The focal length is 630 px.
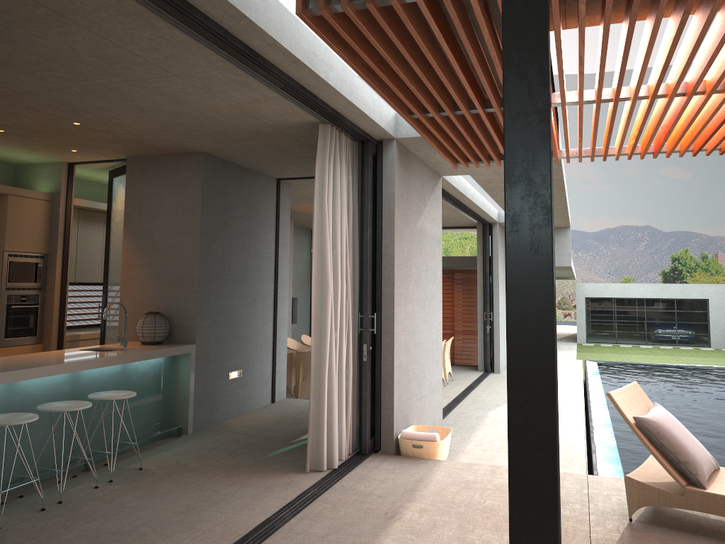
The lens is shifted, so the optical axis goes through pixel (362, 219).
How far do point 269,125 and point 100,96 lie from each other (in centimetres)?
143

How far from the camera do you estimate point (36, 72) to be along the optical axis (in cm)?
428

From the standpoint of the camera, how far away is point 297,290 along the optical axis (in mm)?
15172

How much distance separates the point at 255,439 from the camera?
20.3ft

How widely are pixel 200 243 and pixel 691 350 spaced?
25.5m

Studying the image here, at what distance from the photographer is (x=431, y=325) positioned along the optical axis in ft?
24.1

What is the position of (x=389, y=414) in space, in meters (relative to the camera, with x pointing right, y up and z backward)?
(0.25, -1.81, -5.80)

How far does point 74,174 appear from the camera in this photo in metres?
7.56

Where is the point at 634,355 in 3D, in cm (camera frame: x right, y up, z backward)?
(1032, -516, -2377)

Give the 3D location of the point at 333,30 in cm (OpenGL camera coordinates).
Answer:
(-15, 98, -324)

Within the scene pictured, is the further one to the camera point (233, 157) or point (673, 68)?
point (233, 157)

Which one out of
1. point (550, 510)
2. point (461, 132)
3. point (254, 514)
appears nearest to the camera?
point (550, 510)

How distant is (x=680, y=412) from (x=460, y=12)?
28.6 feet

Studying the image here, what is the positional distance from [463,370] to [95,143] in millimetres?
9776

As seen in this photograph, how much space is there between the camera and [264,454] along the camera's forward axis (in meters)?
5.66

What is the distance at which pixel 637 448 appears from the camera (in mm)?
7276

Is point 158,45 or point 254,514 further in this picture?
point 254,514

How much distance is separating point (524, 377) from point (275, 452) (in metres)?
4.60

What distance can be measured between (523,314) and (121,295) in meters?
6.14

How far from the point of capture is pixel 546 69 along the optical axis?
1.69 meters

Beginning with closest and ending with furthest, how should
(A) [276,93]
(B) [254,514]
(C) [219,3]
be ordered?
(C) [219,3], (B) [254,514], (A) [276,93]

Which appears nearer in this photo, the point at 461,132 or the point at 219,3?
the point at 219,3

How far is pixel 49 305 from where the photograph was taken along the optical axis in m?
7.23
